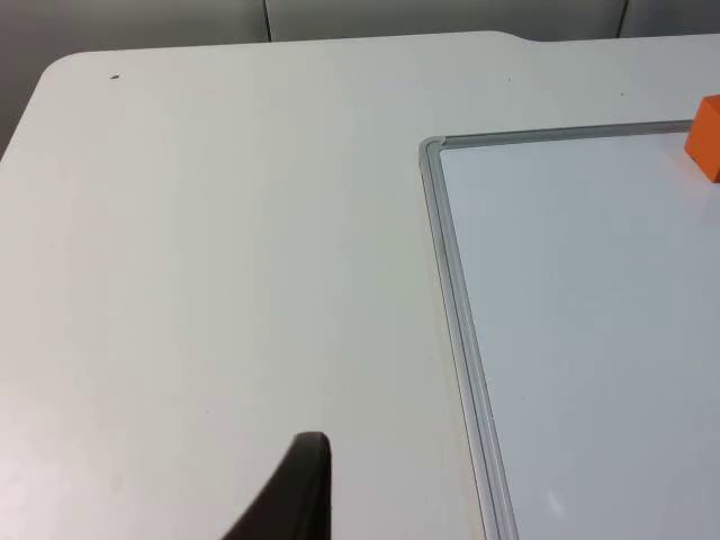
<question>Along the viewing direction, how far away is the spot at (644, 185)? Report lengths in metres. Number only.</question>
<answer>0.564</answer>
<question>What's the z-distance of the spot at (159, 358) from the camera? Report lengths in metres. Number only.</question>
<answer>0.457</answer>
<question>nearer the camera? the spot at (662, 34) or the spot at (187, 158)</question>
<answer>spot at (187, 158)</answer>
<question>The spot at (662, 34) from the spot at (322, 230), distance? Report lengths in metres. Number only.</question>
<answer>0.513</answer>
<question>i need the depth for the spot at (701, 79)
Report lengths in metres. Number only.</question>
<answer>0.674</answer>
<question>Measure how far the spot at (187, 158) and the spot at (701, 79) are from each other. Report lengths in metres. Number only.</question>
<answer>0.494</answer>
